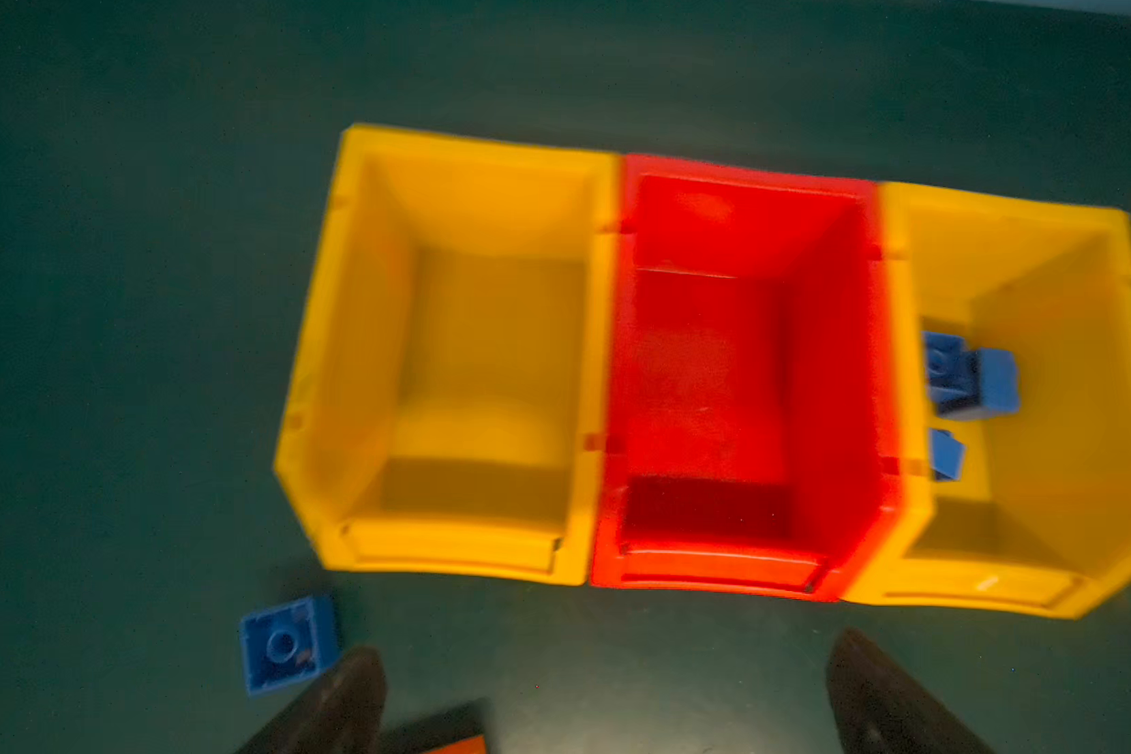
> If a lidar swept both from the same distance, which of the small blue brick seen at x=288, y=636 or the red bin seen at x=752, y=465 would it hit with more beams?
the red bin
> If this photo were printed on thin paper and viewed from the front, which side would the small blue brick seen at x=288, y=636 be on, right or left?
left
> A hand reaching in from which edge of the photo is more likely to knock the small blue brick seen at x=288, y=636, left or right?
left
